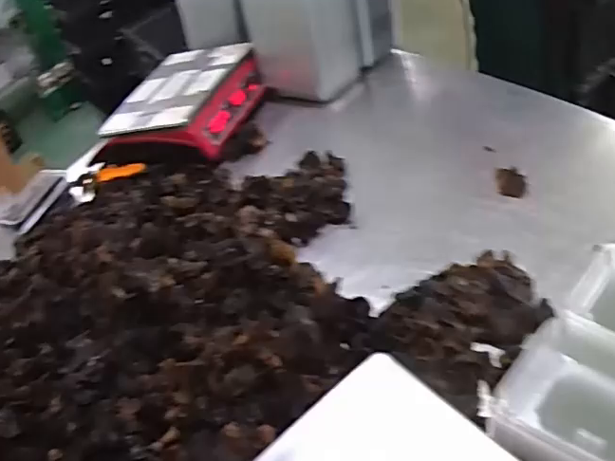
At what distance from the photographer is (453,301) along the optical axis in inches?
24.34

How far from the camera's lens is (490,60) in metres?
1.40

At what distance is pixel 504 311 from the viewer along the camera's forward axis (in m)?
0.62

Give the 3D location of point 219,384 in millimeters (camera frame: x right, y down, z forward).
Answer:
(-101, 161, 622)

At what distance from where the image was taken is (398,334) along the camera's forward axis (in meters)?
0.60

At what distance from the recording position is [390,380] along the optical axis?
19.50 inches

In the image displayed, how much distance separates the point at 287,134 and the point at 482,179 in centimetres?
40.1

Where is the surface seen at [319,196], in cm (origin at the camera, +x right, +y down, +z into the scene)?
(1.7, -5.0, 87.4)

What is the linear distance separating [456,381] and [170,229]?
0.44 m

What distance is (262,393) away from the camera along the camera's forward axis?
61.6cm

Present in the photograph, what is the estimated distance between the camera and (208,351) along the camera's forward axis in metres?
0.65

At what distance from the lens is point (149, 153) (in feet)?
3.67

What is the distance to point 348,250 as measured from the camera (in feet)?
2.62

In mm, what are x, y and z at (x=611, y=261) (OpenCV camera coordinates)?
(322, 26, 564)
